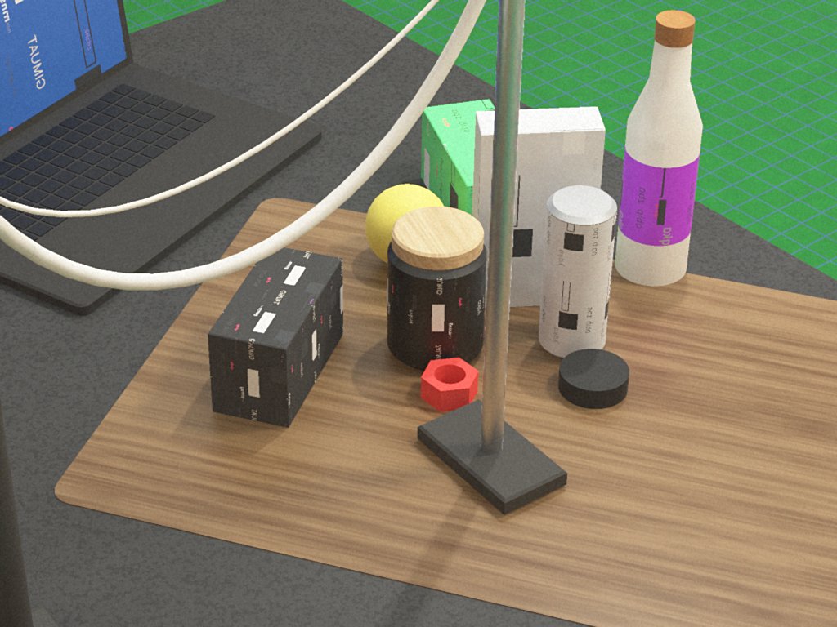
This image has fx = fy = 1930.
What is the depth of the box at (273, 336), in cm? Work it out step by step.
Physical span ≈ 14.6 cm
Edge pixels: (228, 414), (321, 255)
Apparent span = √((321 - 228)² + (414 - 255)²) = 184 px
Depth = focal length · physical span / apparent span = 1930 · 14.6 / 184 = 153.1 cm
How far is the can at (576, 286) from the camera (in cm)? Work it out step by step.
Physical span ≈ 13.2 cm
Edge pixels: (572, 351), (583, 185)
Apparent span = √((583 - 572)² + (351 - 185)²) = 166 px
Depth = focal length · physical span / apparent span = 1930 · 13.2 / 166 = 153.5 cm
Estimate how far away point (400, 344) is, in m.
1.491
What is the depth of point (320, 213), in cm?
117.7
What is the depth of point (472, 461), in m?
1.389
